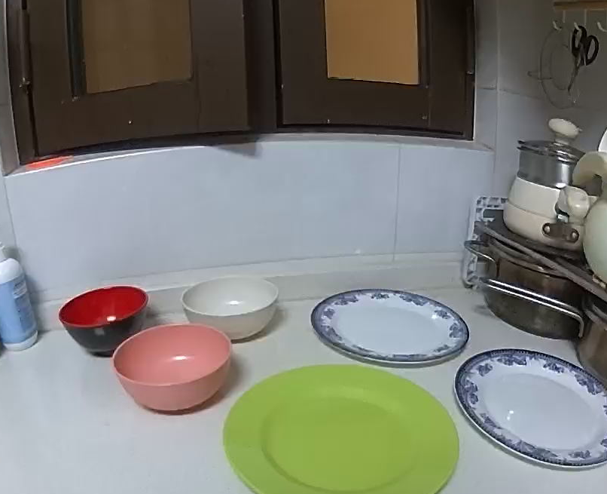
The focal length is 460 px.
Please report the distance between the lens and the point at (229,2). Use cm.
Its depth is about 54 cm.
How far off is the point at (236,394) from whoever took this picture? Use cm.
Depth: 48 cm.
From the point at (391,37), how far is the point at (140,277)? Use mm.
About 566 mm.
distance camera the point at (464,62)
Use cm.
About 75 cm from the camera.
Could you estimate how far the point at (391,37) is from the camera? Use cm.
Roughly 73 cm.
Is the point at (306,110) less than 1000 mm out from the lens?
yes
